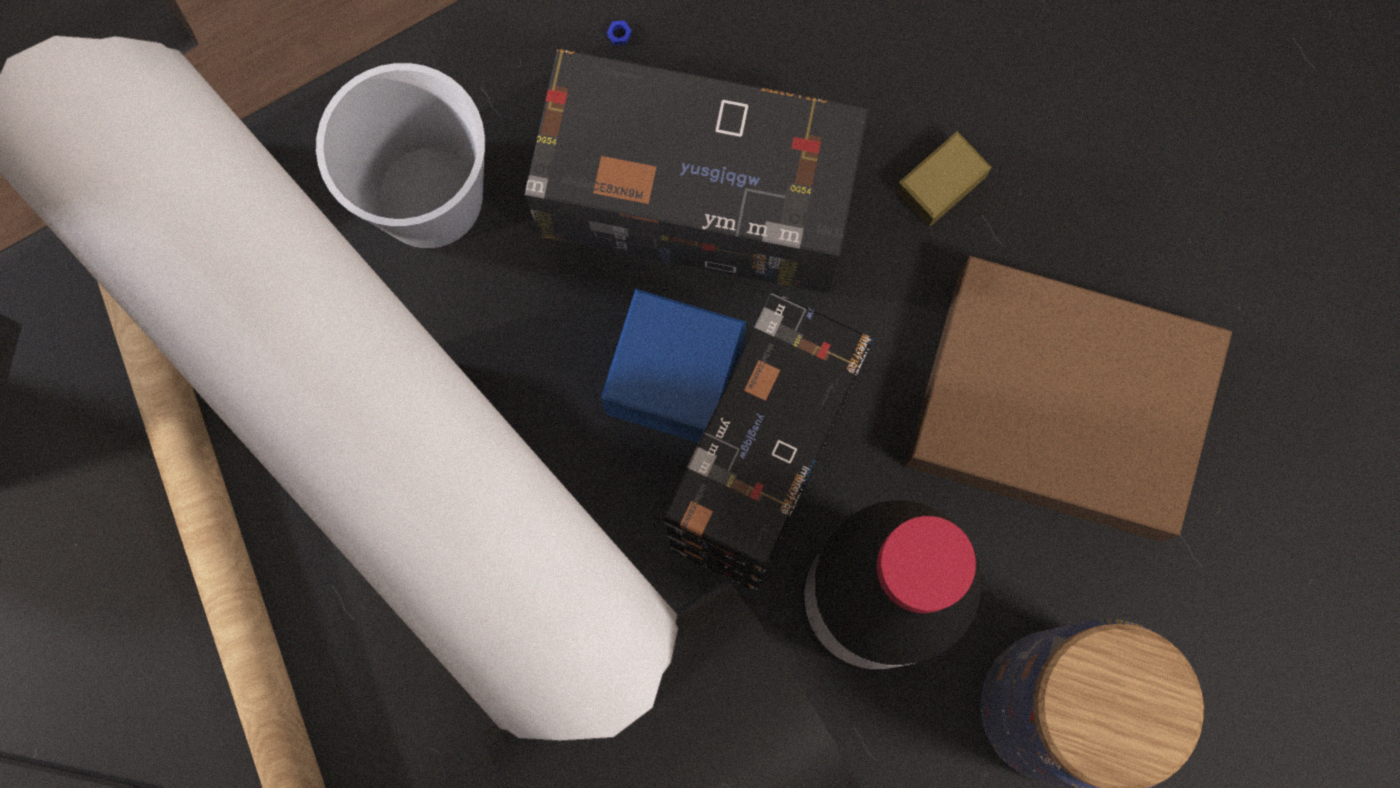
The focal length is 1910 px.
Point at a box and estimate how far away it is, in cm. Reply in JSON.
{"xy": [764, 440], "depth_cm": 68.6}
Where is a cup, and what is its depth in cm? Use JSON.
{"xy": [405, 153], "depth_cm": 86.5}
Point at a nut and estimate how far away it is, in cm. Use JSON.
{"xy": [617, 26], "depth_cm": 87.6}
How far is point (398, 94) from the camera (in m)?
0.81
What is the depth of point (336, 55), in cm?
167.2
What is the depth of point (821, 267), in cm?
81.2
